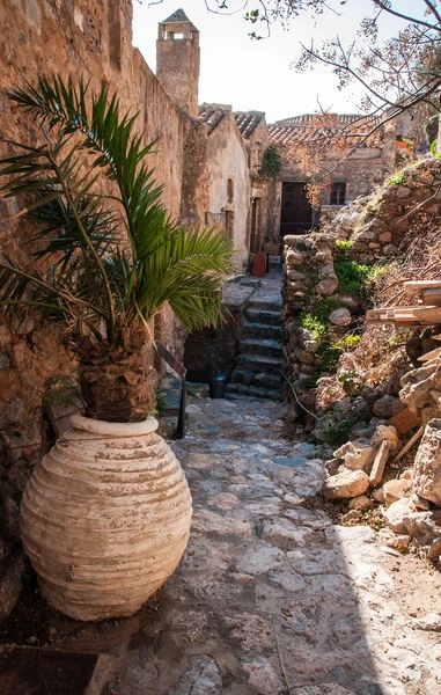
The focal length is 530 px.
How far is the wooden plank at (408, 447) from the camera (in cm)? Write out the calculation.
Edge pixels: (424, 428), (393, 463)
Actual span: about 33.5 cm
Span in the image = sqrt((424 - 393)^2 + (463 - 428)^2) = 47 px
Distance = focal length * actual span / span in the image = 530 * 33.5 / 47 = 377.8 cm
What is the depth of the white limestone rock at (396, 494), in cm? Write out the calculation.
Edge pixels: (382, 488), (411, 488)
Actual span: about 19.5 cm
Span in the image = 411 - 382 = 29 px
Distance = focal length * actual span / span in the image = 530 * 19.5 / 29 = 356.4 cm
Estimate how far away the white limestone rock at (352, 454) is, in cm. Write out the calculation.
Edge pixels: (333, 454), (375, 454)
Actual span: about 31.8 cm
Span in the image = 375 - 333 = 42 px
Distance = focal length * actual span / span in the image = 530 * 31.8 / 42 = 401.3 cm
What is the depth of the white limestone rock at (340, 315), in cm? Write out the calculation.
Edge pixels: (328, 317), (351, 317)
Actual span: about 29.5 cm
Span in the image = 351 - 328 = 23 px
Distance = focal length * actual span / span in the image = 530 * 29.5 / 23 = 679.8 cm
